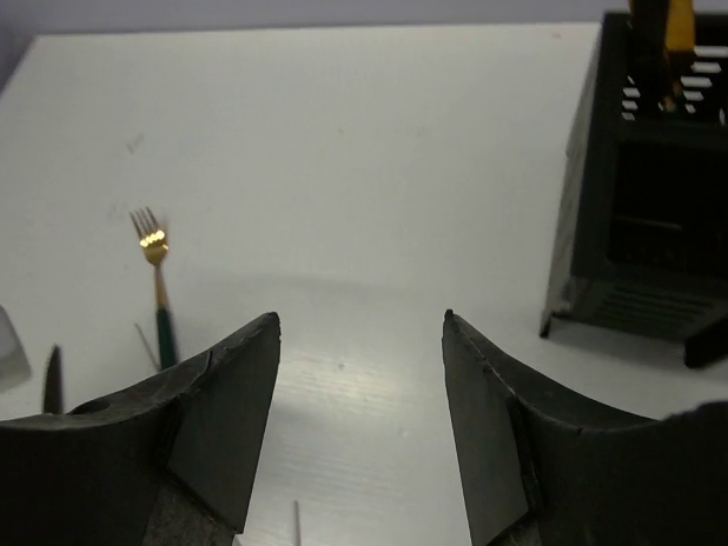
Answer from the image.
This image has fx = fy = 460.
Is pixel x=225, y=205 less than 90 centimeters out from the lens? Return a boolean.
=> True
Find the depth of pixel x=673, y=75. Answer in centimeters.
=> 28.8 centimeters.
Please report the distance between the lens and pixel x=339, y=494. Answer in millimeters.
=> 337 millimeters.
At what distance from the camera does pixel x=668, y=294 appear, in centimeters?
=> 23.5 centimeters.
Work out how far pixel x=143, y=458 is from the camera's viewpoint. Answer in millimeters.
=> 65 millimeters.
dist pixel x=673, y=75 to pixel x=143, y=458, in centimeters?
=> 35.4 centimeters.
